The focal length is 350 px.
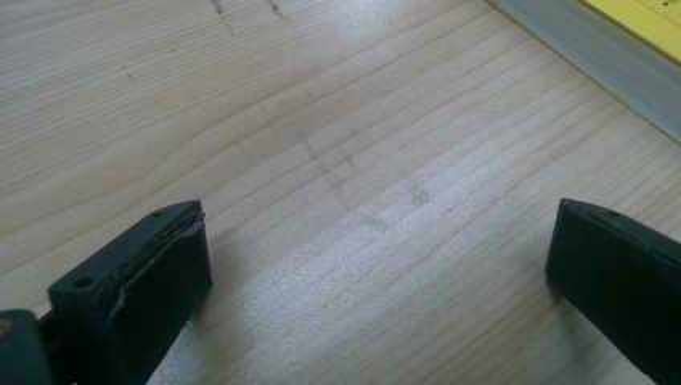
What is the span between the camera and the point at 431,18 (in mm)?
144

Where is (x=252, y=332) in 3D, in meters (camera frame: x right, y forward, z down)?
(-0.024, 0.095, 0.038)

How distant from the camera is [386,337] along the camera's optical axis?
9.4 cm

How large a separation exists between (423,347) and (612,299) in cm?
4.5

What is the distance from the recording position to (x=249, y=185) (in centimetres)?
11.3

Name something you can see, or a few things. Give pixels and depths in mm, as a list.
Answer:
- yellow book [643, 24]: 112 mm

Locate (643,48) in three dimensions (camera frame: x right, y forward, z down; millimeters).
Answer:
(97, 111, -46)

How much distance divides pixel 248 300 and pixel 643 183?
129mm

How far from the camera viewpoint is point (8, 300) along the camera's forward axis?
0.325 feet

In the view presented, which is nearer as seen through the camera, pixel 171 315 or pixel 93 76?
pixel 171 315

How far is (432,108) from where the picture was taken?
12.5cm

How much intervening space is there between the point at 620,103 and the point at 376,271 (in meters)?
0.109

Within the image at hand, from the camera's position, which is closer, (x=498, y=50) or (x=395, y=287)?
(x=395, y=287)

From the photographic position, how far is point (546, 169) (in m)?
0.114

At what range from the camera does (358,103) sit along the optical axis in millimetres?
126

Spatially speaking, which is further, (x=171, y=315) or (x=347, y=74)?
(x=347, y=74)

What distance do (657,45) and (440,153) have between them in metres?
0.073

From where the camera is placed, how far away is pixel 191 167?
4.56 inches
